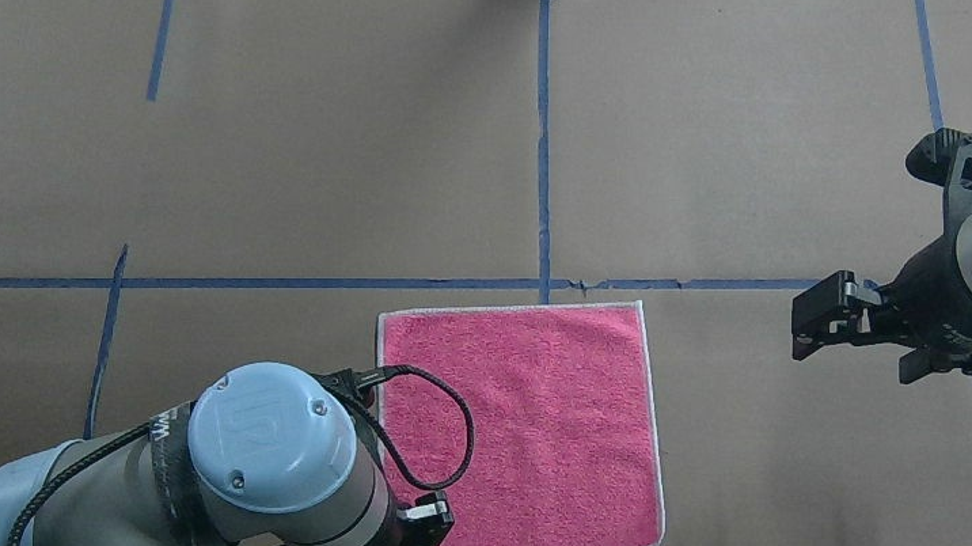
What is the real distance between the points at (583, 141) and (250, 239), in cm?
33.9
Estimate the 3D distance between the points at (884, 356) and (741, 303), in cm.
13.9
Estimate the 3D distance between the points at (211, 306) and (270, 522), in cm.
44.0
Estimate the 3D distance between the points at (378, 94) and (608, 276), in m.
0.314
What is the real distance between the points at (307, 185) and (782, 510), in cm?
54.8
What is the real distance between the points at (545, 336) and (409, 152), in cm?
24.4
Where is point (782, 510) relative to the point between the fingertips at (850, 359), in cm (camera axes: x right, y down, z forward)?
-3.1, 12.7, 9.2
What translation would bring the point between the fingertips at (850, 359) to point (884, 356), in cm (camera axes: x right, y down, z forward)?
7.5, -0.8, 14.6
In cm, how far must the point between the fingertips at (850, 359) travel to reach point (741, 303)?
18.0
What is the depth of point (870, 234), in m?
0.923
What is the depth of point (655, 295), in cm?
89.3
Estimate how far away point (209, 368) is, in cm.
86.1
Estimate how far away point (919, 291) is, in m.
0.591
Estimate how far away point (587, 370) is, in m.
0.864
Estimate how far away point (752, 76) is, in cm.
98.2
